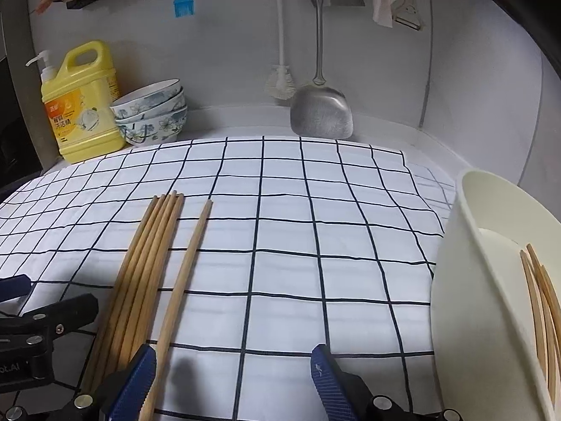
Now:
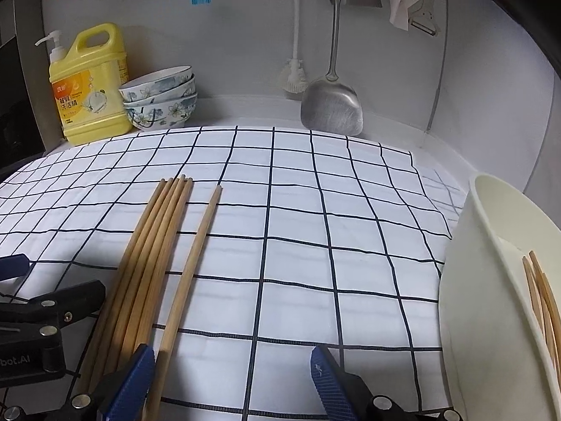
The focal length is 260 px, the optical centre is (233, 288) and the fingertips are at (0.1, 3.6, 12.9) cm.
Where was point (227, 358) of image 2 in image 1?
[217, 371]
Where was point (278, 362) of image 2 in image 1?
[267, 373]
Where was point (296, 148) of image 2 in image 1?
[285, 156]
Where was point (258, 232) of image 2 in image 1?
[248, 245]
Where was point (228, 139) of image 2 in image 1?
[219, 151]
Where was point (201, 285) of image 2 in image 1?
[192, 300]
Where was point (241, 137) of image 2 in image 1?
[231, 148]
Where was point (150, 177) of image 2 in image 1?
[143, 194]
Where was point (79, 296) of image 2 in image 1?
[70, 309]
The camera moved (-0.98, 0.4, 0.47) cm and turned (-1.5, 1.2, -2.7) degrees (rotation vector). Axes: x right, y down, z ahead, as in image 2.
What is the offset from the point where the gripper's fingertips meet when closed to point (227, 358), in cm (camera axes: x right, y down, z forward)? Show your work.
Match in image 1: (217, 371)
Lens distortion: small
Without the rotation = (217, 371) rotated by (1.5, -1.2, 2.7) degrees = (208, 363)
Disparity in x = 208 - 227 = -19 px
Pixels from centre = 208 - 233 = -25 px
Depth = (focal length · move right - pixels from centre · move ahead) / disparity = (260 · (-0.98) - (-25) · 0.47) / (-19) = (-254.8 - (-11.75)) / (-19) = -243.05 / (-19) = 12.8 cm
Right of the camera = (x - centre x) · depth / focal length = (227 - 233) · 12.8 / 260 = -0.3 cm
Down from the camera = (y - centre y) · depth / focal length = (358 - 288) · 12.8 / 260 = 3.4 cm
From the fingertips = (right, down, depth) - fingertips = (-0.3, 3.4, 12.8) - (0.1, 3.6, 12.9) = (-0.4, -0.2, -0.1) cm
If I closed now, would that point be between the fingertips? yes
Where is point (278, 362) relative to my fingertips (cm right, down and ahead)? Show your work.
Match in image 1: (267, 373)
Lens distortion: small
Without the rotation = (267, 373) rotated by (1.5, -1.2, 2.7) degrees = (257, 367)
Disparity in x = 257 - 278 = -21 px
Pixels from centre = 257 - 233 = 24 px
Depth = (focal length · move right - pixels from centre · move ahead) / disparity = (260 · (-0.98) - 24 · 0.47) / (-21) = (-254.8 - 11.28) / (-21) = -266.08 / (-21) = 12.7 cm
Right of the camera = (x - centre x) · depth / focal length = (278 - 233) · 12.7 / 260 = 2.2 cm
Down from the camera = (y - centre y) · depth / focal length = (362 - 288) · 12.7 / 260 = 3.6 cm
From the fingertips = (right, down, depth) - fingertips = (2.2, 3.6, 12.7) - (0.1, 3.6, 12.9) = (2.1, 0.0, -0.2) cm
If I closed now, would that point be between the fingertips? maybe
